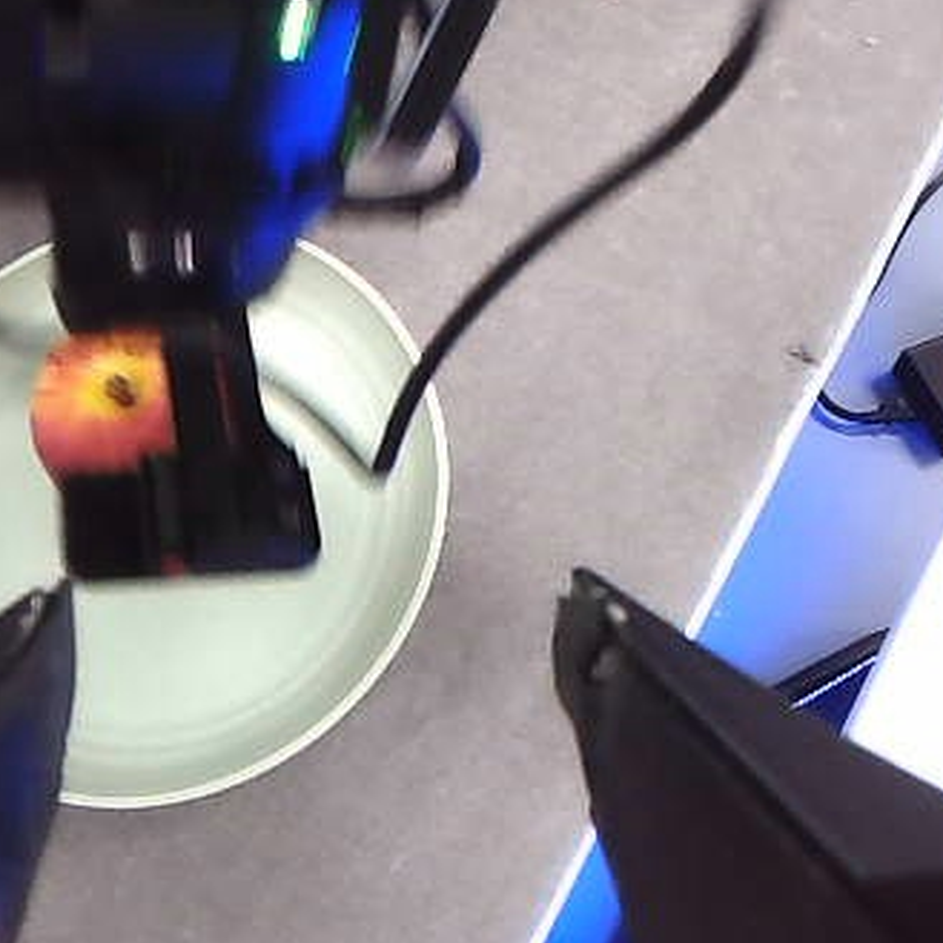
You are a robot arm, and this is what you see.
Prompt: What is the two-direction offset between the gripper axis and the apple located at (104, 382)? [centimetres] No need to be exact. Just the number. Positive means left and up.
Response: (+5, -4)

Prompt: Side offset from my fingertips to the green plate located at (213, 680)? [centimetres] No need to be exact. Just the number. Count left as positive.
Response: +3

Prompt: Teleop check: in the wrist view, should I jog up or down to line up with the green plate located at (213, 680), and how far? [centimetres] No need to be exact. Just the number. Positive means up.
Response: -17

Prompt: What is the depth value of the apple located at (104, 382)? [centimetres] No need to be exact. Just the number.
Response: 30

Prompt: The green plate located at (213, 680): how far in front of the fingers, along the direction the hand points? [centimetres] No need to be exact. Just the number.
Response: 24

